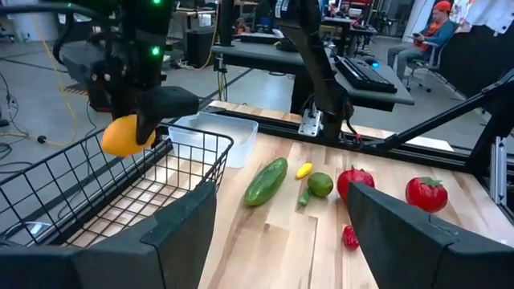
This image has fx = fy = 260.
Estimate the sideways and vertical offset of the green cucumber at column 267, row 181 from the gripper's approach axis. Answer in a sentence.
To center the green cucumber at column 267, row 181 on the tool axis, the gripper moves 0.3 cm right and 17.6 cm down.

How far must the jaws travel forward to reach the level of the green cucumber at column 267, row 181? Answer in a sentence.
The green cucumber at column 267, row 181 lies ahead of the gripper tips, along the gripper axis, by 34.8 cm.

